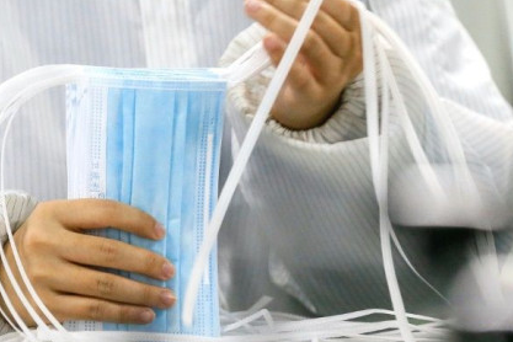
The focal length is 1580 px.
What is the real-world size of the blue face mask at x=151, y=169 at its longest? Reply in plain English. Lengthwise, the blue face mask at x=151, y=169 comes in at around 17.5 centimetres.
Range to the blue face mask at x=151, y=169? Reply in plain English. Along the camera's viewing axis, the blue face mask at x=151, y=169 is 102.4 centimetres out.
